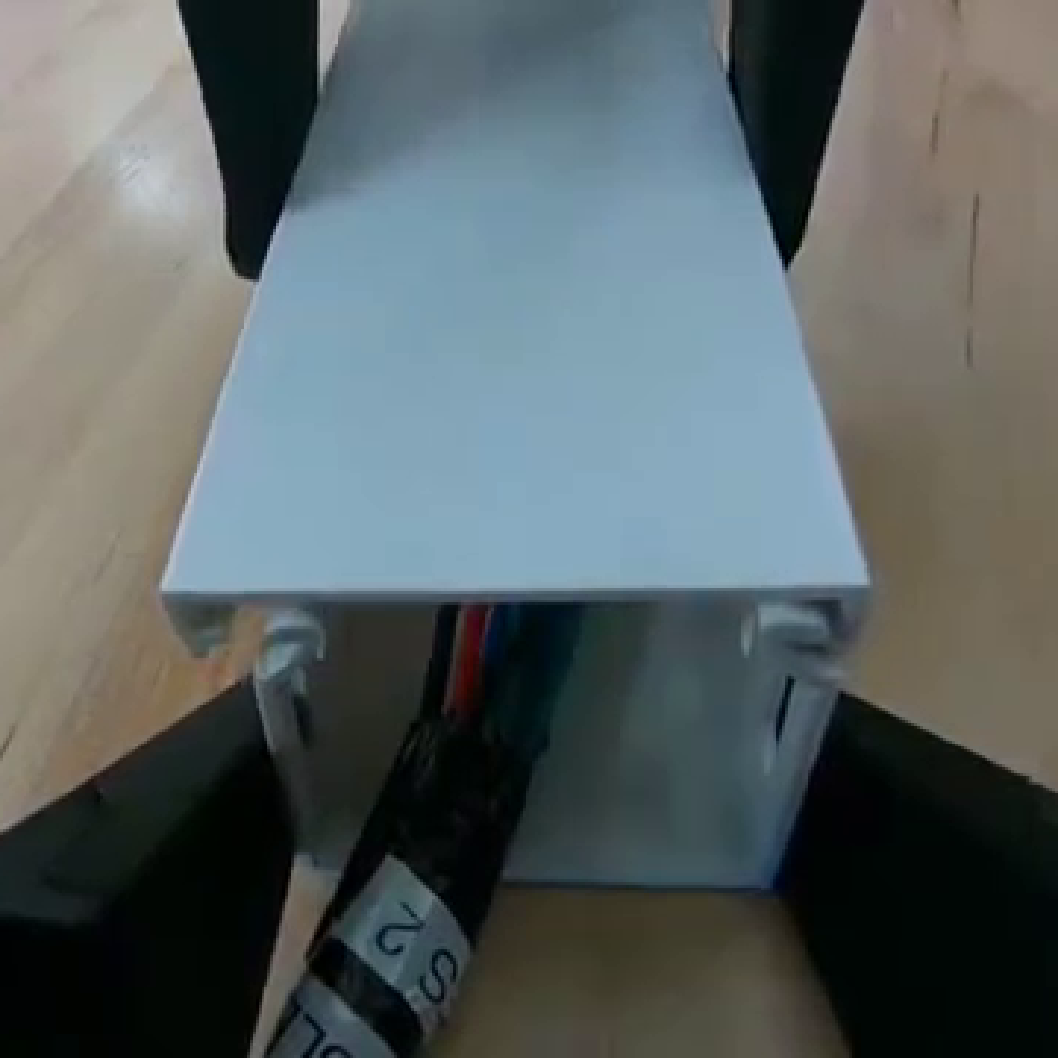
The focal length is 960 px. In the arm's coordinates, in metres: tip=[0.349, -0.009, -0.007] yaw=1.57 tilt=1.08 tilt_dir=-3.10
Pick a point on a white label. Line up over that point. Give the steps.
White label: at (404, 936)
Going straight down, the gripper lands at: (528, 705)
Gap right in the image ≈ -0.013 m
Gap up in the image ≈ -0.027 m
Image right, in the arm's axes = (cos(yaw), sin(yaw)) = (cos(1.57), sin(1.57)) = (0.001, 1.000)
Image up, in the arm's axes = (-sin(yaw), cos(yaw)) = (-1.000, 0.001)
Move = gap right × image right + gap up × image up = -0.013 × (0.001, 1.000) + (-0.027) × (-1.000, 0.001) = (0.027, -0.013) m
Goal = tip + move = (0.349, -0.009) + (0.027, -0.013) = (0.376, -0.022) m
Length of the move = √(0.027² + (-0.013)²) = 0.030 m
Lined up before the move (within 0.02 m)? 0.030 ≥ 0.02, so no
